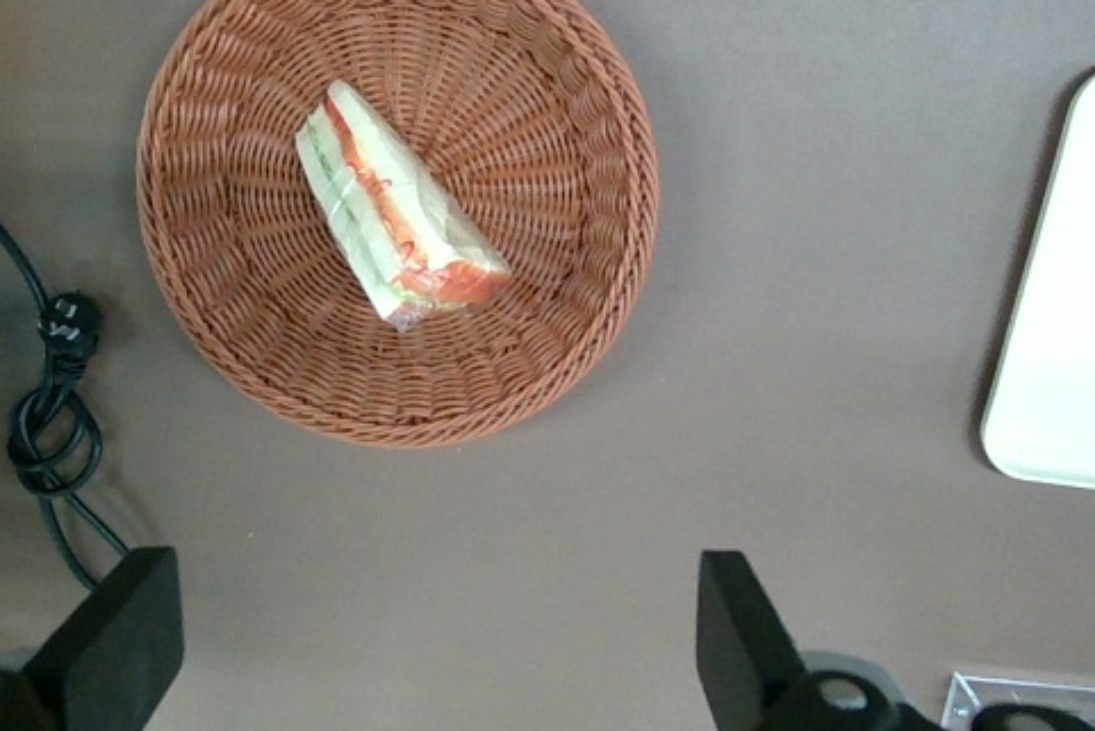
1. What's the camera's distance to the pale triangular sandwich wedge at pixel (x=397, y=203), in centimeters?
44.7 centimeters.
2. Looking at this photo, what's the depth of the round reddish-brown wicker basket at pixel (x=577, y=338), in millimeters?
513 millimeters.
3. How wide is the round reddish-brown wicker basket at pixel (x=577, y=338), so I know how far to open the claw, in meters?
0.291 meters.
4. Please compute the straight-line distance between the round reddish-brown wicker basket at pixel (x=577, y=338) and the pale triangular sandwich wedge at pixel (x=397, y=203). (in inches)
5.4 inches.
